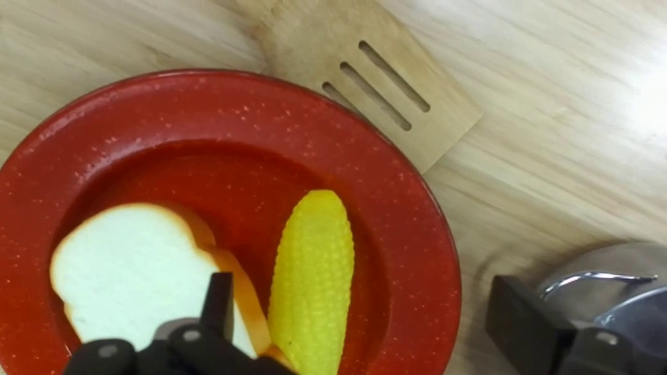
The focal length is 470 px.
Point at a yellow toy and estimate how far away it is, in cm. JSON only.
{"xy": [312, 283], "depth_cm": 23.0}
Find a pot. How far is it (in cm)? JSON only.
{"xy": [630, 256], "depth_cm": 23.6}
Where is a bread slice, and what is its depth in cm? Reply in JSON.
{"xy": [136, 269], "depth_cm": 23.6}
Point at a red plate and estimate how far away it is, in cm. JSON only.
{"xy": [424, 308], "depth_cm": 25.2}
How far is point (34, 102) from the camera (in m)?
0.234
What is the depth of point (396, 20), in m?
0.210
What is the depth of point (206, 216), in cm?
25.3
